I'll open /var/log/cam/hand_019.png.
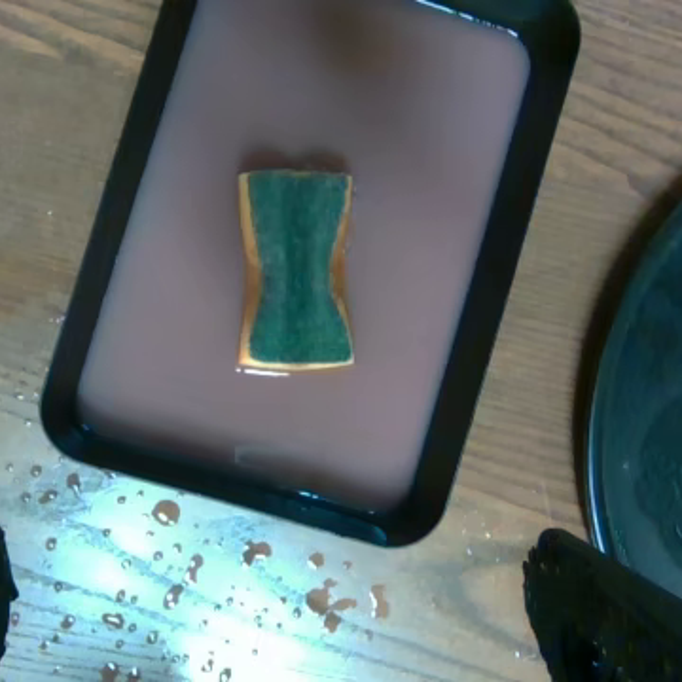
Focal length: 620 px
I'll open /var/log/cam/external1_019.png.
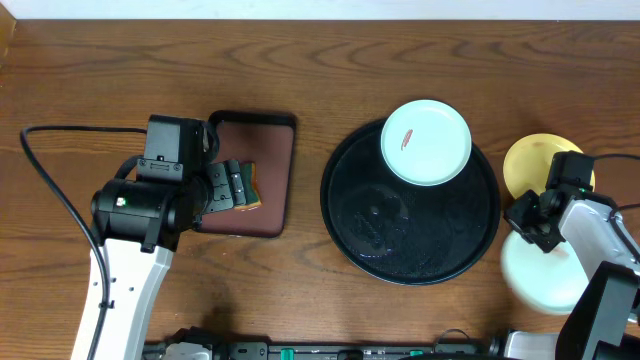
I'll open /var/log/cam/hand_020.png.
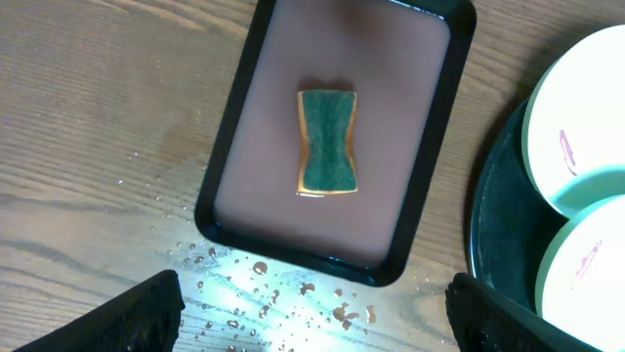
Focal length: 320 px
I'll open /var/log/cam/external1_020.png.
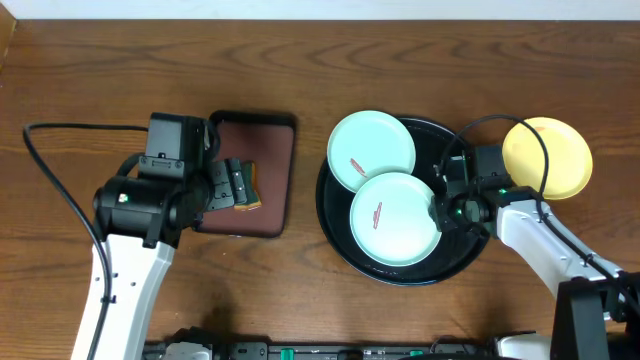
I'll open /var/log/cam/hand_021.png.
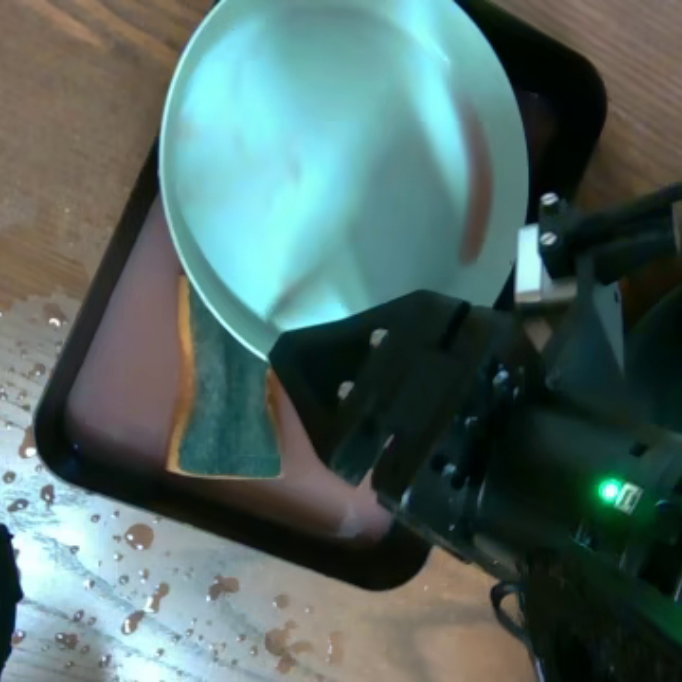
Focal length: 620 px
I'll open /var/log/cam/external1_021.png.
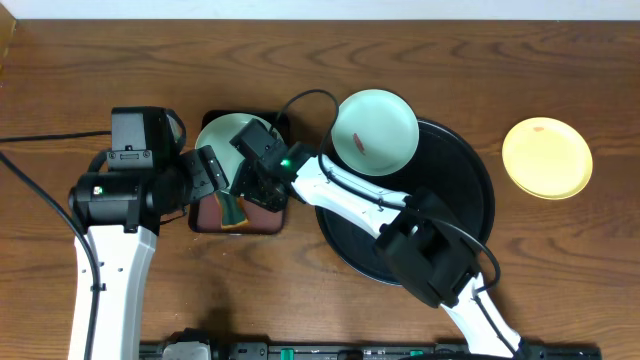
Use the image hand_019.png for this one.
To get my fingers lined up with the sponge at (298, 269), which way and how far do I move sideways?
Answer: right by 0.013 meters
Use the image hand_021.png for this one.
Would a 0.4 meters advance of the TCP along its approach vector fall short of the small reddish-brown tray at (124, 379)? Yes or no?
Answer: no
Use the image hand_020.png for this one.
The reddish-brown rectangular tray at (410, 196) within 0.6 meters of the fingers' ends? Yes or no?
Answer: yes
